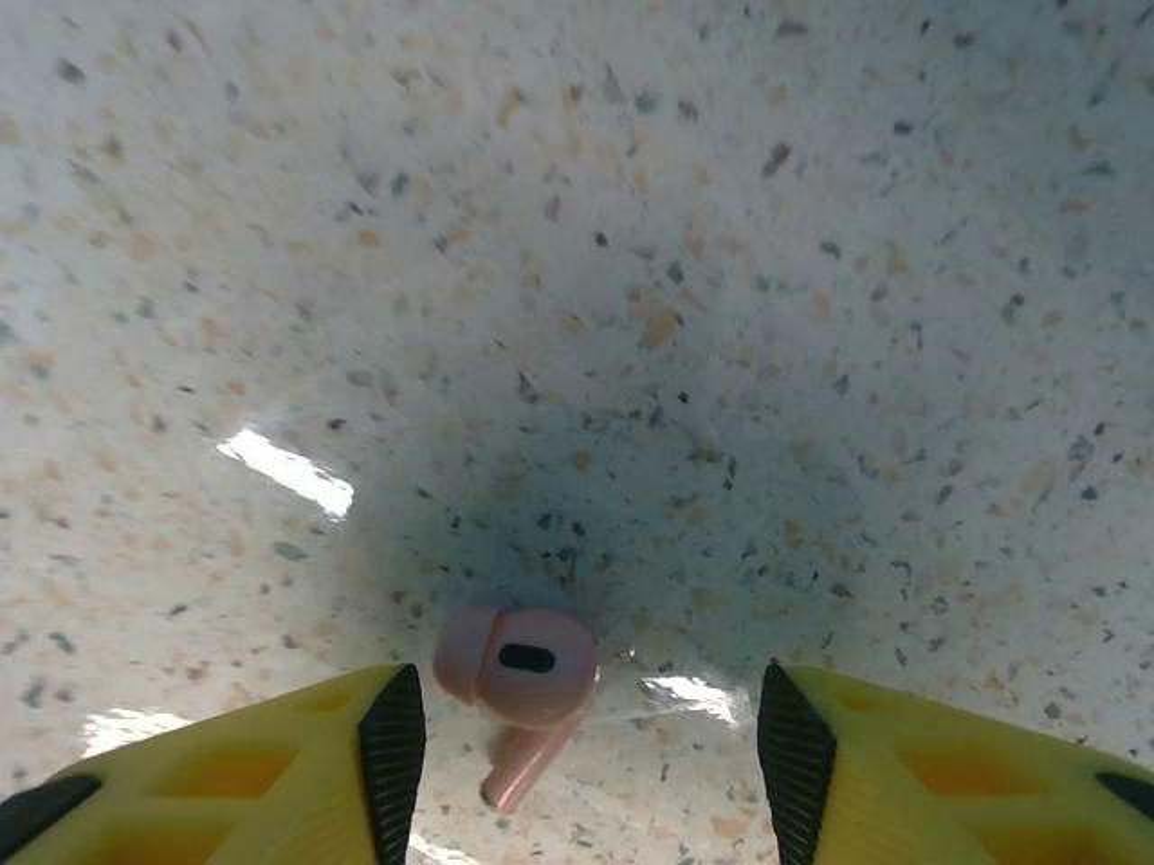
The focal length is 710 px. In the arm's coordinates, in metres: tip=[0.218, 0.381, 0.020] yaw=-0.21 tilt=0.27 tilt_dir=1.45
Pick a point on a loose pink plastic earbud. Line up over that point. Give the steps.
Loose pink plastic earbud: at (518, 671)
Going straight down, the gripper lands at: (590, 701)
Error right in the image ~ -0.009 m
Error up in the image ~ 0.006 m
Image right, in the arm's axes = (cos(yaw), sin(yaw)) = (cos(-0.21), sin(-0.21)) = (0.978, -0.208)
Image up, in the arm's axes = (-sin(yaw), cos(yaw)) = (0.208, 0.978)
Move = error right * image right + error up * image up = -0.009 * (0.978, -0.208) + 0.006 * (0.208, 0.978) = (-0.008, 0.008) m
Goal = tip + move = (0.218, 0.381) + (-0.008, 0.008) = (0.210, 0.389) m
Length of the move = sqrt((-0.008)**2 + 0.008**2) = 0.011 m
Lined up before the move (within 0.02 m)? 0.011 < 0.02, so yes
